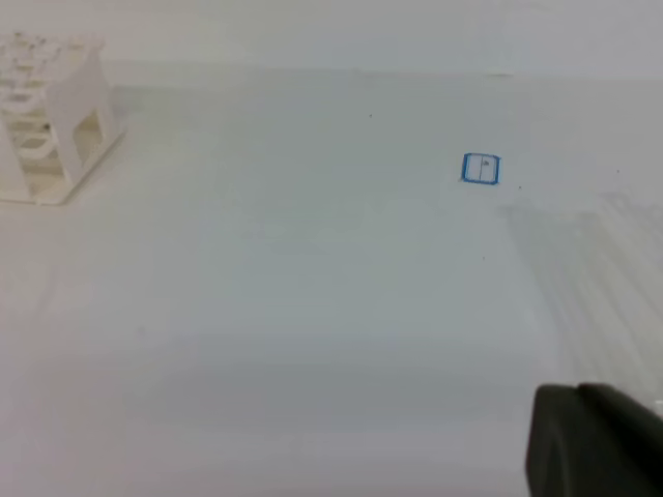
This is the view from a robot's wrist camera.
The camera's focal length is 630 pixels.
Say which is nearer to the lens: the point at (299, 383) or the point at (224, 257). Answer in a sentence.
Answer: Between the point at (299, 383) and the point at (224, 257), the one closer to the camera is the point at (299, 383).
Say which is nearer to the lens: the point at (654, 391) or the point at (51, 256). Answer in a sentence.
Answer: Between the point at (654, 391) and the point at (51, 256), the one closer to the camera is the point at (654, 391).
Say which is nearer to the lens: the point at (567, 309) or the point at (147, 189). Answer in a sentence.
Answer: Between the point at (567, 309) and the point at (147, 189), the one closer to the camera is the point at (567, 309).
Can you estimate how far the point at (654, 391) is from the point at (567, 309)? Answer in a sentence.
Answer: distance from the point at (567, 309) to the point at (654, 391) is roughly 2.4 inches
What is the true 3D distance from the point at (147, 189) to the point at (51, 256)? Answer in a sentence.
Answer: The actual distance between the point at (147, 189) and the point at (51, 256) is close to 3.1 inches.
What's the camera's distance to the point at (224, 424)? Answer in a sentence.
Answer: From where the picture was taken, the point at (224, 424) is about 10.9 inches away.
Let me check the distance from the point at (299, 383) to the point at (224, 257). Answer in a sentence.
Answer: As the crow flies, the point at (299, 383) to the point at (224, 257) is 3.9 inches.
